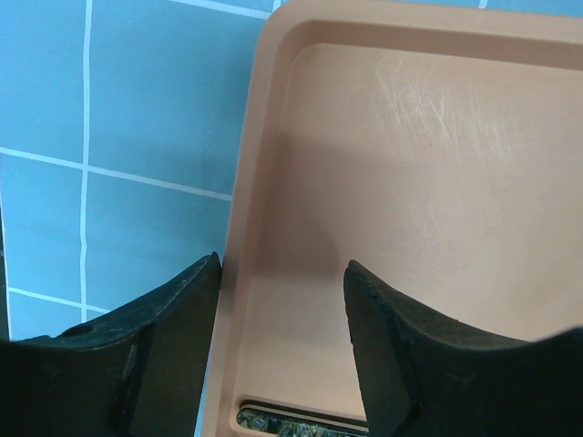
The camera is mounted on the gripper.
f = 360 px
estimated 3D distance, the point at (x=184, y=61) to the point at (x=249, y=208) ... 7.5 cm
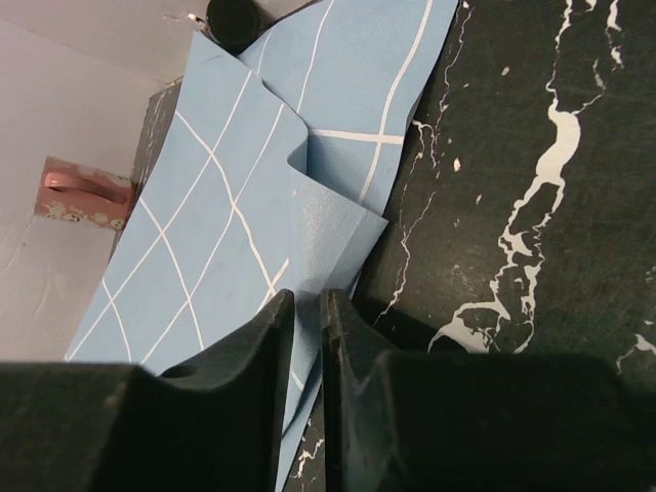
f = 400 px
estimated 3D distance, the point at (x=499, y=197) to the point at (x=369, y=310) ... 5.9 cm
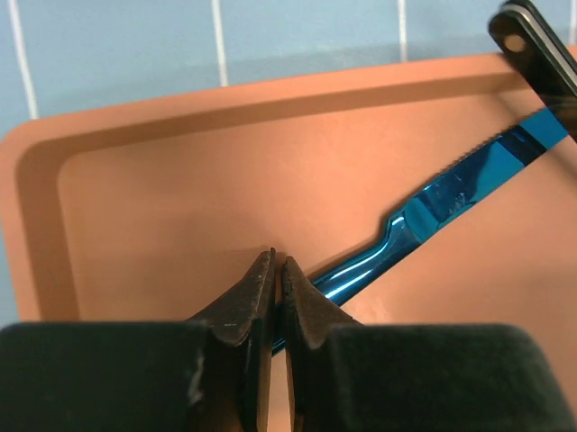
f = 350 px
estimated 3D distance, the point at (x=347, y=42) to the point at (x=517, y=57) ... 6.6 cm
